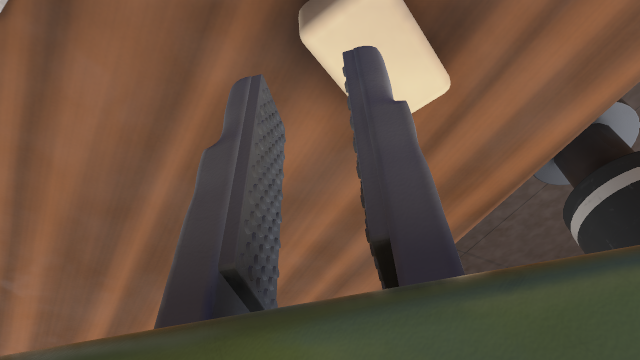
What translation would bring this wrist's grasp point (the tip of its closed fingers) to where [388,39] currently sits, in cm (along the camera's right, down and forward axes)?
(3.3, -2.4, 4.2)

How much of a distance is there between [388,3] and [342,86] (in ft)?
0.139

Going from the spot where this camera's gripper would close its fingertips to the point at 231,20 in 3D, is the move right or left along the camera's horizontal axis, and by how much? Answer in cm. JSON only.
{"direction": "left", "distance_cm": 4.1}

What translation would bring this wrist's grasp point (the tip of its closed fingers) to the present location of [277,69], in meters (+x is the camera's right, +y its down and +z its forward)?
(-0.020, -0.023, 0.085)

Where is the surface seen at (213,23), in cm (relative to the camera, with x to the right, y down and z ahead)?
(-5.3, -7.8, 20.7)

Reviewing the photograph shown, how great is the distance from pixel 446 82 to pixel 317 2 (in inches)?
2.81

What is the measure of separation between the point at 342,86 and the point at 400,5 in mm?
44

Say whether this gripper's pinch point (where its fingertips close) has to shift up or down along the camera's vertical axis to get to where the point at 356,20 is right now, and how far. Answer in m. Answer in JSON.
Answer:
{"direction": "up", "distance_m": 0.030}

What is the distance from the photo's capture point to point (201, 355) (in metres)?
0.049

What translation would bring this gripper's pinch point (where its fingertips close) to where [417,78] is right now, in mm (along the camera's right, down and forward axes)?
(49, -11, 55)

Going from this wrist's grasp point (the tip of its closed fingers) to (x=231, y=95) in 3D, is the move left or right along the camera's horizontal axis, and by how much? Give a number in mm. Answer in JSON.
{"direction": "left", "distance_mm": 22}

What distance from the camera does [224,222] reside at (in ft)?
0.272

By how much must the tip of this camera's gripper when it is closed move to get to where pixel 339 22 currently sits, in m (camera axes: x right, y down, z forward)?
(0.011, -0.030, 0.035)

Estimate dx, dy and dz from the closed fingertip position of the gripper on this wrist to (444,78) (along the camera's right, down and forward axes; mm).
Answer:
(62, -11, 58)

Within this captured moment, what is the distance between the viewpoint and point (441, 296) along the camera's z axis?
0.153 feet

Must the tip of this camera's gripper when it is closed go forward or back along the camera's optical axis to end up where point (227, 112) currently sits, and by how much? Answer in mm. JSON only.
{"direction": "back", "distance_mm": 27}

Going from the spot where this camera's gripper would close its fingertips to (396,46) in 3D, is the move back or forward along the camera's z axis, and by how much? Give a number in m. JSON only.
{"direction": "forward", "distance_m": 0.044}

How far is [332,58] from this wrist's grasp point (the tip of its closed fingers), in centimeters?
5.0

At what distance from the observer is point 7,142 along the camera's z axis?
0.808 feet

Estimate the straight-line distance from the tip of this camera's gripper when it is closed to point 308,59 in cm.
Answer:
8.6
